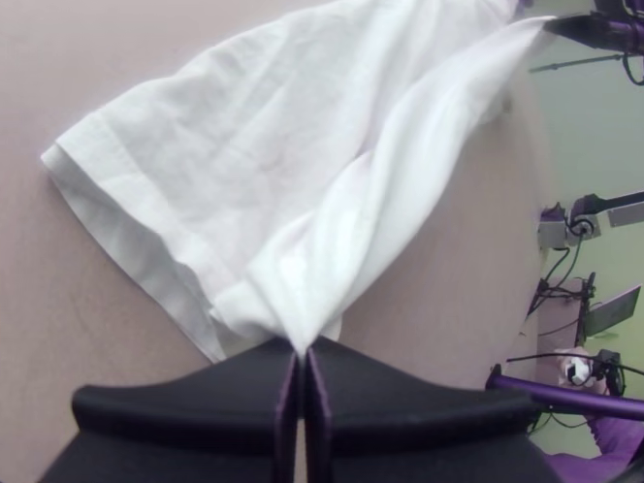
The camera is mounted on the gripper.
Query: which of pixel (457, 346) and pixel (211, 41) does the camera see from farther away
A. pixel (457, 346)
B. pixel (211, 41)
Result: A. pixel (457, 346)
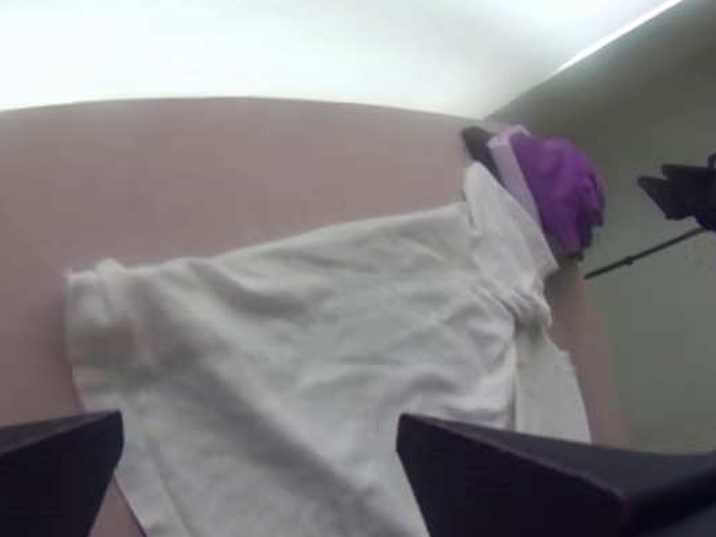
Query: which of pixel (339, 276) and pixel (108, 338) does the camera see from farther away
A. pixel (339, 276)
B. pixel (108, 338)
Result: A. pixel (339, 276)
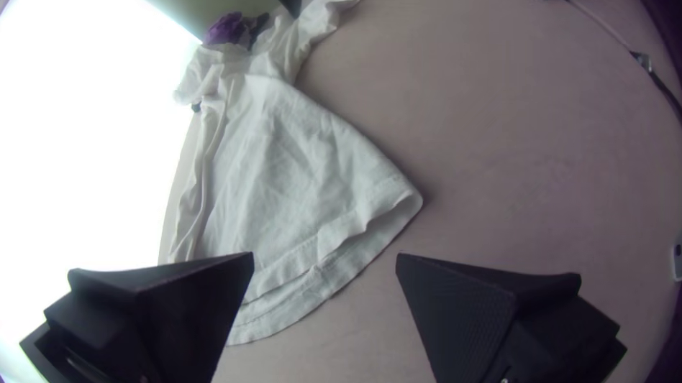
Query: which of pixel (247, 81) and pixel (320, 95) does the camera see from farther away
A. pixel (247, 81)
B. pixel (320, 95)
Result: A. pixel (247, 81)
